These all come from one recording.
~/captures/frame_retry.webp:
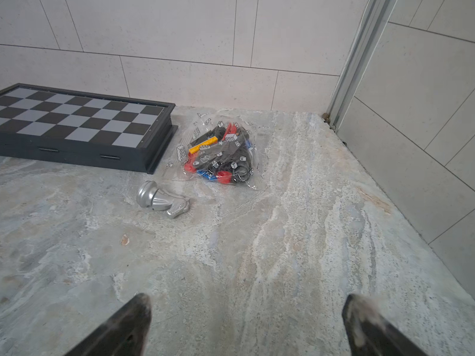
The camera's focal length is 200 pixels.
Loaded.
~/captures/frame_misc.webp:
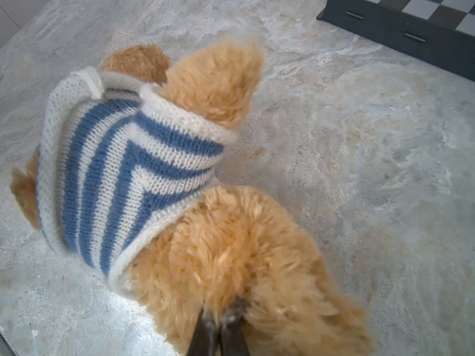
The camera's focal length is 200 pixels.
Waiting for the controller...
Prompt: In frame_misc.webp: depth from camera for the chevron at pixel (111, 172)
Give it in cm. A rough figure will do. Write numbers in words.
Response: Nine centimetres.

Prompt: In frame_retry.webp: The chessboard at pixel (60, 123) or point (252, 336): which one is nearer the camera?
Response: Point (252, 336).

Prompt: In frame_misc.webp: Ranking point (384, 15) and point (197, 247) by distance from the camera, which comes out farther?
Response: Point (384, 15).

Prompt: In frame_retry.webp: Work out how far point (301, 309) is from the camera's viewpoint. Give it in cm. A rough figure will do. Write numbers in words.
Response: Seventeen centimetres.

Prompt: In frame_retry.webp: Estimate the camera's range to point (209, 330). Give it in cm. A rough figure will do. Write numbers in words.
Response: Fifteen centimetres.

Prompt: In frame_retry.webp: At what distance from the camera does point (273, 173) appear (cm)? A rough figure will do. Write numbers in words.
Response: Thirty centimetres.

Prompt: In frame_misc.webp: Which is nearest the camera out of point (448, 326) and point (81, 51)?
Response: Point (448, 326).

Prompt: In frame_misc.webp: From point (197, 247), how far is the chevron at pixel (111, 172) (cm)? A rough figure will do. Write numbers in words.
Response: Six centimetres.

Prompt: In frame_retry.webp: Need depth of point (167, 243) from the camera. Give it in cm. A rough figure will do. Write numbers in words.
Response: Twenty centimetres.

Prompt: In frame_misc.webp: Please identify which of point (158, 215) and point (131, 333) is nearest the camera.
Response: Point (158, 215).

